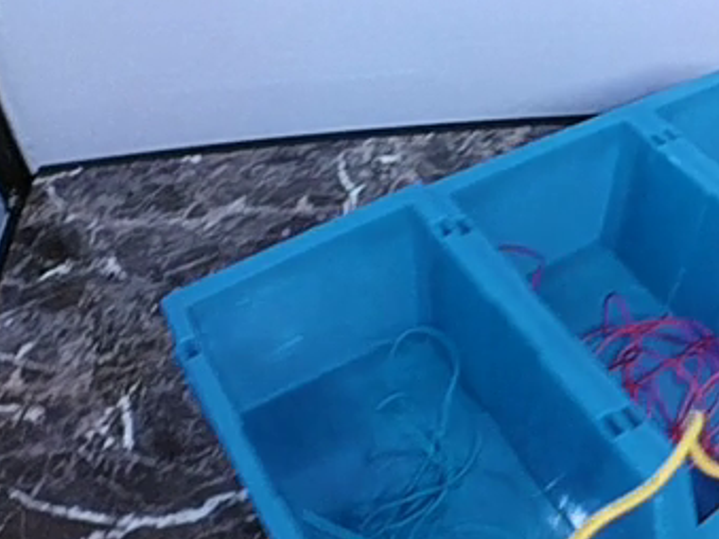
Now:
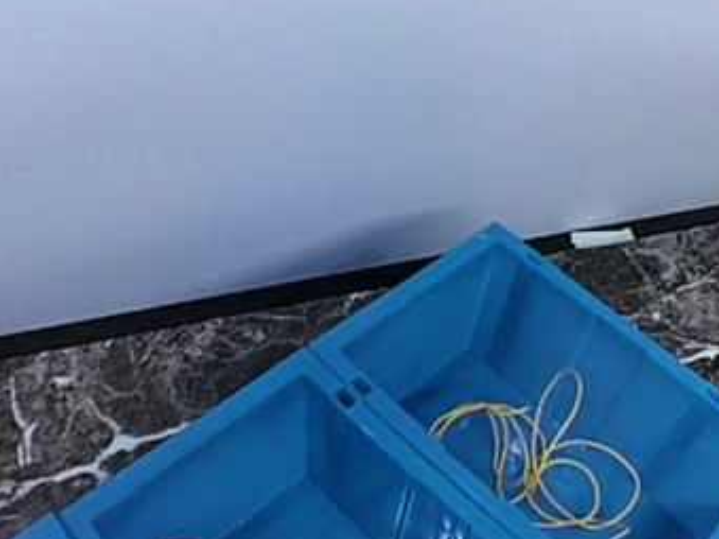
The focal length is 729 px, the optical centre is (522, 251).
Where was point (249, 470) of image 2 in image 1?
[564, 206]
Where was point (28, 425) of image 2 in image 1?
[355, 187]
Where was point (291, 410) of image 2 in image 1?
[606, 155]
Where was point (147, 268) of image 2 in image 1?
[468, 81]
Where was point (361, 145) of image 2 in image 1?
out of view
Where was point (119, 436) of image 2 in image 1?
hidden
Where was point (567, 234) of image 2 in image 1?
out of view
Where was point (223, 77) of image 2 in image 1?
out of view
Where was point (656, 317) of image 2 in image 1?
out of view
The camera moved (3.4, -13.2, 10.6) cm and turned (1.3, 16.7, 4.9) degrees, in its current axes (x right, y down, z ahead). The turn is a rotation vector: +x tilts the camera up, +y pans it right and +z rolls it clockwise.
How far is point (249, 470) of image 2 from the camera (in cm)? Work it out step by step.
In image 1: (564, 206)
Lens distortion: too large to triangulate
Depth by eye ≈ 36.0 cm
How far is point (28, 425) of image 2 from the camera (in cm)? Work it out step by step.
In image 1: (355, 187)
Lens distortion: too large to triangulate
Depth by eye ≈ 38.8 cm
